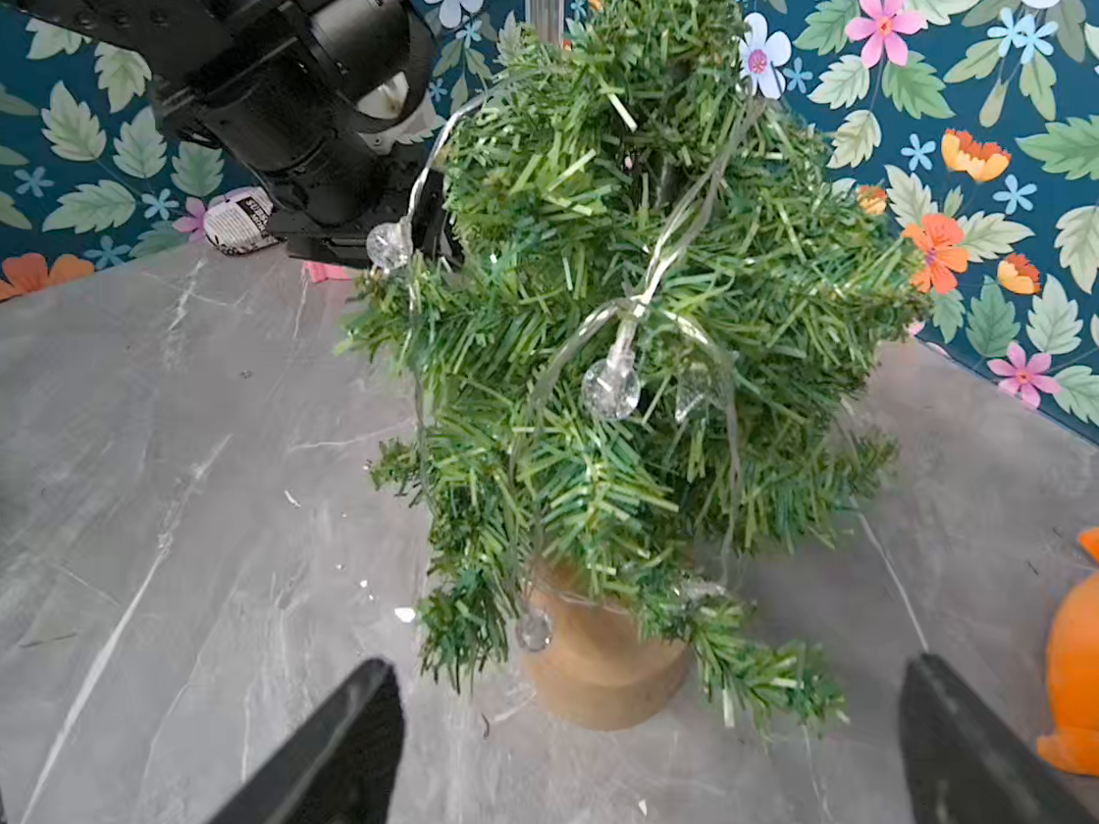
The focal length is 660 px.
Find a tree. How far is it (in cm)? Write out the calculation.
Location: (632, 162)
Opposite edges: (447, 185), (909, 279)
Size in pixels = sqrt((909 - 447)^2 + (279 - 185)^2) = 471 px
Physical size: about 15.6 cm
Depth = focal length * physical size / size in pixels = 660 * 15.6 / 471 = 21.9 cm
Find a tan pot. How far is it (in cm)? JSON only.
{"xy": [605, 677], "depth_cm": 35.0}
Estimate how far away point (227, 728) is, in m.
0.36
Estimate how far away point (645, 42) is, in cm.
19.9
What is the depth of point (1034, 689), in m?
0.42
